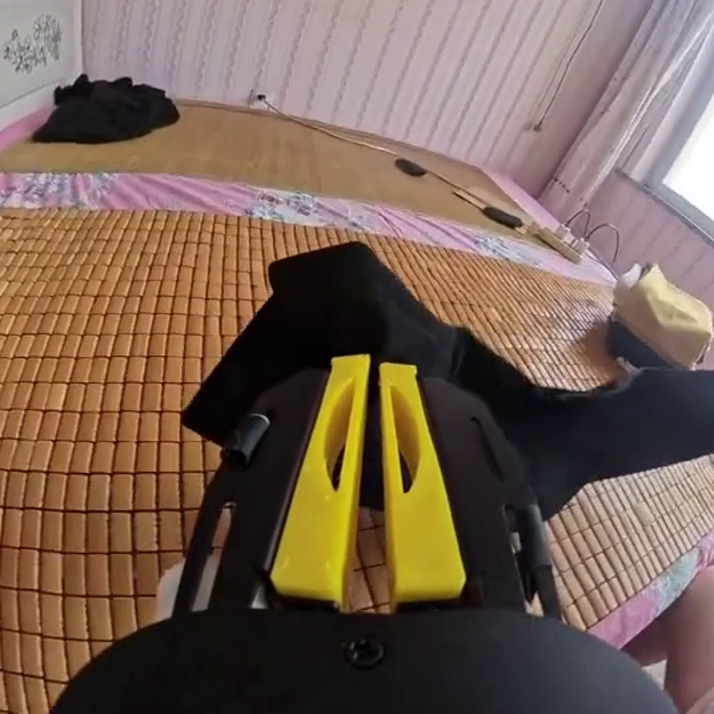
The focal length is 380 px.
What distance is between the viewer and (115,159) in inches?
33.27

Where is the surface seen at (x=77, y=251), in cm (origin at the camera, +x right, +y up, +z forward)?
(-51.1, 19.1, 56.1)

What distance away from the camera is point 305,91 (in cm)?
153.6

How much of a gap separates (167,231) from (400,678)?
78.9 cm

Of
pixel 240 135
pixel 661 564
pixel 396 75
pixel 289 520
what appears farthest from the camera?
pixel 396 75

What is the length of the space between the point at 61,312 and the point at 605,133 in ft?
8.248

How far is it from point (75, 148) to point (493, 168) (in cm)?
212.3

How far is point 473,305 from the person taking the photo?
31.47 inches

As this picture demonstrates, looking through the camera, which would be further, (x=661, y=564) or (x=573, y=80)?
(x=573, y=80)

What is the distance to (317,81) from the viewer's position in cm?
151.6

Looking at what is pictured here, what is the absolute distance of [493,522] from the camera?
0.228 ft

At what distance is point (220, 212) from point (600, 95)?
2.388 meters

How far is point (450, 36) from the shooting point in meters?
1.418

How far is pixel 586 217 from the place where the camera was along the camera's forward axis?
77.83 inches

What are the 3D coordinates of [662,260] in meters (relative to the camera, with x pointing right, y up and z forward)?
(1.627, 0.520, 1.556)

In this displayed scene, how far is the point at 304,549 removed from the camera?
0.220ft

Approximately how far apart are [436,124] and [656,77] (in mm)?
1298

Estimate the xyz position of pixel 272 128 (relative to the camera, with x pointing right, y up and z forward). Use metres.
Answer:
(-0.350, 0.915, 1.332)

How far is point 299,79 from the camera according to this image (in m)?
1.486

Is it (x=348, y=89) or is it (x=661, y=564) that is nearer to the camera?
(x=661, y=564)

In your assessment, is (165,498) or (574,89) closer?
(165,498)

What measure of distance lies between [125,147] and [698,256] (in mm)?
2459

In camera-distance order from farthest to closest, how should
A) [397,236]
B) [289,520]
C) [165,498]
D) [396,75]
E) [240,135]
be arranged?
[396,75] → [240,135] → [397,236] → [165,498] → [289,520]
